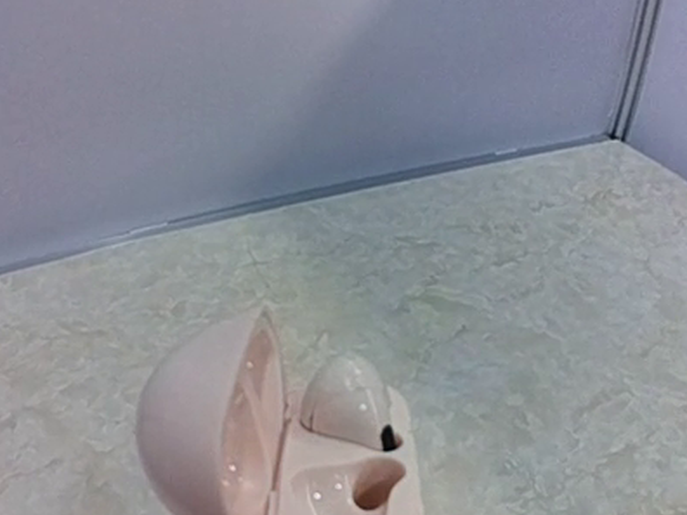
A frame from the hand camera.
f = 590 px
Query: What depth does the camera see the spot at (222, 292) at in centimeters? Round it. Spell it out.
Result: fifty-four centimetres
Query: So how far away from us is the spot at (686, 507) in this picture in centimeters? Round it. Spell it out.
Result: thirty-seven centimetres
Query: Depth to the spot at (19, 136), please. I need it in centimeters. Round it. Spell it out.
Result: fifty centimetres
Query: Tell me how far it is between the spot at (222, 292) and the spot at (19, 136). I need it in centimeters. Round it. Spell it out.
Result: twenty-five centimetres
